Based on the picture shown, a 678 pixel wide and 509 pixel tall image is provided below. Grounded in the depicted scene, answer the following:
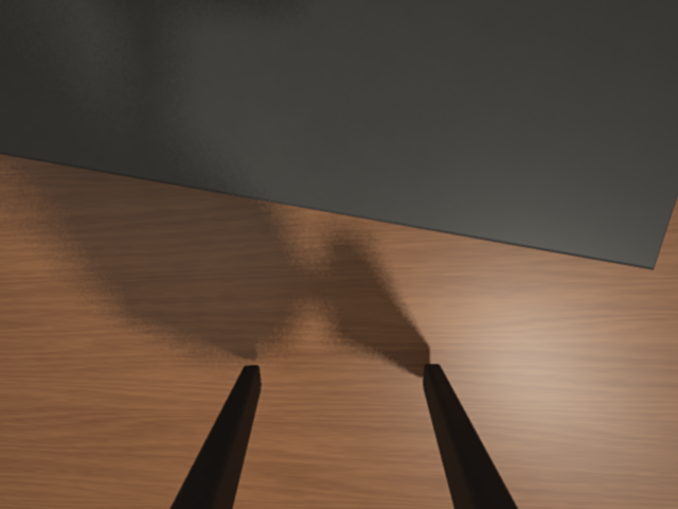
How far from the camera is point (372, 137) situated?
0.380ft

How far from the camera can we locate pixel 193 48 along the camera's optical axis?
0.12 m

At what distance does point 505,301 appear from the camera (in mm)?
144

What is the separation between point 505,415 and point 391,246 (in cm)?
8.0

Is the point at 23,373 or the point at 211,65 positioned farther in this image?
the point at 23,373

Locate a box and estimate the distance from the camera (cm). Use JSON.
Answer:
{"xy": [369, 108], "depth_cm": 11.5}

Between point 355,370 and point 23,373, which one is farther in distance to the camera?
point 23,373

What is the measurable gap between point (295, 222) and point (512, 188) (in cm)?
7.7

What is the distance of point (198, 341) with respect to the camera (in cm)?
16.2

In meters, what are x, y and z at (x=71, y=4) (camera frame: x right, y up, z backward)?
(-0.083, 0.078, -0.121)

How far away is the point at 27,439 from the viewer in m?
0.18

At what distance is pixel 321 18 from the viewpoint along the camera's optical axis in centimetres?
11.2

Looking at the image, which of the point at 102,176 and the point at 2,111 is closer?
the point at 2,111

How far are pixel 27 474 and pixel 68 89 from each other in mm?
181

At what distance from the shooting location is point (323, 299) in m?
0.15

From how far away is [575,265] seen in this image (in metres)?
0.14

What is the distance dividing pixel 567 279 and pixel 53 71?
0.616ft

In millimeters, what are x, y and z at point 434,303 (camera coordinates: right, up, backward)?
(36, -19, -147)
